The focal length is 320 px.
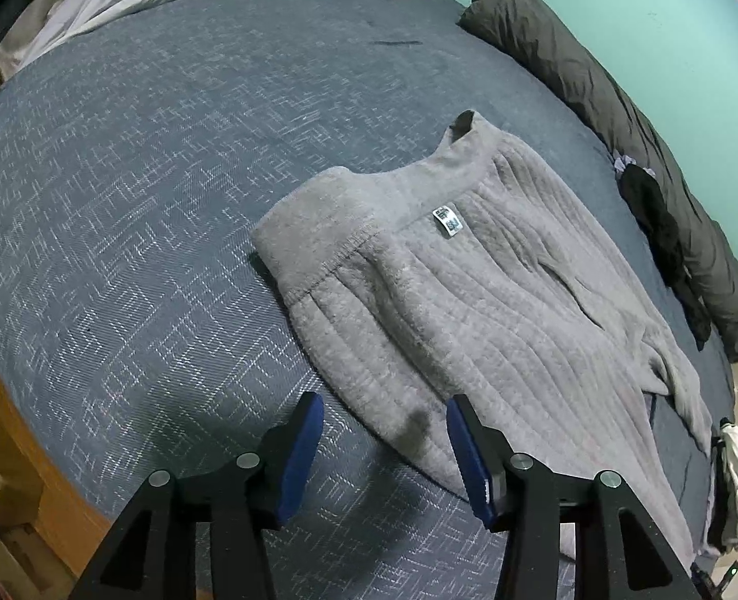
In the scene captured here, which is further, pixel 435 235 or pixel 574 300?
pixel 574 300

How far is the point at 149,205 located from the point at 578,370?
32.2 cm

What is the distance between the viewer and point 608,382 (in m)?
0.231

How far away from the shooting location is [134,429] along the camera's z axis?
0.108m

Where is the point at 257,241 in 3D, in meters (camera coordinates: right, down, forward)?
(-0.056, -0.030, 0.150)

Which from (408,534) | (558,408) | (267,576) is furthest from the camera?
(558,408)

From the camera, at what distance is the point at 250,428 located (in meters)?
0.131

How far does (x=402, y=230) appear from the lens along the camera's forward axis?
0.624ft

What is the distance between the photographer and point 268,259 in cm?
15.0

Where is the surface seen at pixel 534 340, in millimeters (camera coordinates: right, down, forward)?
(115, 27, 196)

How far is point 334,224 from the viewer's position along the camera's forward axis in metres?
0.145

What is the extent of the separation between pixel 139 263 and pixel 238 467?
0.406ft

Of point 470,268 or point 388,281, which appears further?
point 470,268

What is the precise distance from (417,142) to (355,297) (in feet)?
0.627

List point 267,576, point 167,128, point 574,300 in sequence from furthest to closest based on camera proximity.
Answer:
point 574,300, point 167,128, point 267,576

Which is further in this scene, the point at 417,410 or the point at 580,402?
the point at 580,402

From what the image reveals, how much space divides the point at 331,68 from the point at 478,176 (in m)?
0.196

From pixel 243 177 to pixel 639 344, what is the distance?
42.6 centimetres

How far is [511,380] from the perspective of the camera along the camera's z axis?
0.180 m

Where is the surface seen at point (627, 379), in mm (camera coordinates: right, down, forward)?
(269, 80, 239)

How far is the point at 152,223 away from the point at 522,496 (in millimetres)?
199

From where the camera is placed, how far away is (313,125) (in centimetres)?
22.0

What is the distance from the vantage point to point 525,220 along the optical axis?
23.8 centimetres
